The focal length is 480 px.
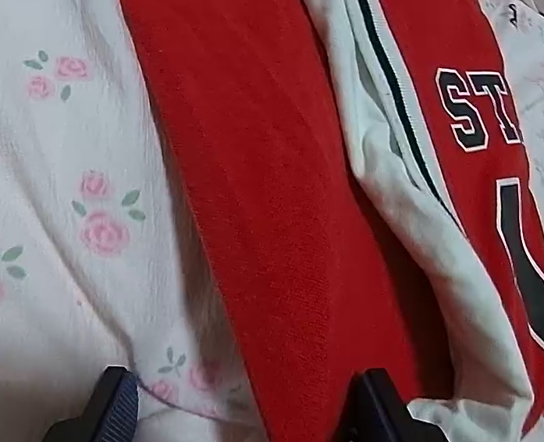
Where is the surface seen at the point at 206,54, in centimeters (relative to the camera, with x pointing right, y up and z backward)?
(-1.9, 5.0, -13.5)

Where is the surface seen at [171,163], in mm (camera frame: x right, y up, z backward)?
(-28, 16, -129)

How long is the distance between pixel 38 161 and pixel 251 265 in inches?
2.37

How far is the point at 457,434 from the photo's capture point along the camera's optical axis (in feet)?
0.392

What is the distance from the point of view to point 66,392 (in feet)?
0.296

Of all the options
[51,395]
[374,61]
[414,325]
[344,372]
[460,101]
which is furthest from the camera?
[460,101]

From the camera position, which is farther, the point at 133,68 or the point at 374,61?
the point at 374,61

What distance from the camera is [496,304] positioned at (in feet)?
0.430

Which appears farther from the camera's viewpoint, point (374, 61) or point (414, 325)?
point (374, 61)

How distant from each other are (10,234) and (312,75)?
3.97 inches

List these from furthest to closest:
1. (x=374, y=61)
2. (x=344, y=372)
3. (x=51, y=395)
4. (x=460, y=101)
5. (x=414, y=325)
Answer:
(x=460, y=101) > (x=374, y=61) > (x=414, y=325) > (x=344, y=372) > (x=51, y=395)

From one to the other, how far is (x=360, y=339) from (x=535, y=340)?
8.5 cm

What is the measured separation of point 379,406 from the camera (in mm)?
97

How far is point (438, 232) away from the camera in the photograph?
13.4cm

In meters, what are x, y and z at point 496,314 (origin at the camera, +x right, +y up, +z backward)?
(0.068, -0.027, -0.130)

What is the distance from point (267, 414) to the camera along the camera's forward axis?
0.336ft

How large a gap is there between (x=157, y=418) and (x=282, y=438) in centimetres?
2.9

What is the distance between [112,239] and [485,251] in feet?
0.417

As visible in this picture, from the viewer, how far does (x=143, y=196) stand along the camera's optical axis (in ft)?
0.397

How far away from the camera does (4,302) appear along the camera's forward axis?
0.091m

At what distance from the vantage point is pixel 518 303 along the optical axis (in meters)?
0.159

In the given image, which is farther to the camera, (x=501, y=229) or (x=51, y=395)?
(x=501, y=229)

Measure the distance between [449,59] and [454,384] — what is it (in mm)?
130
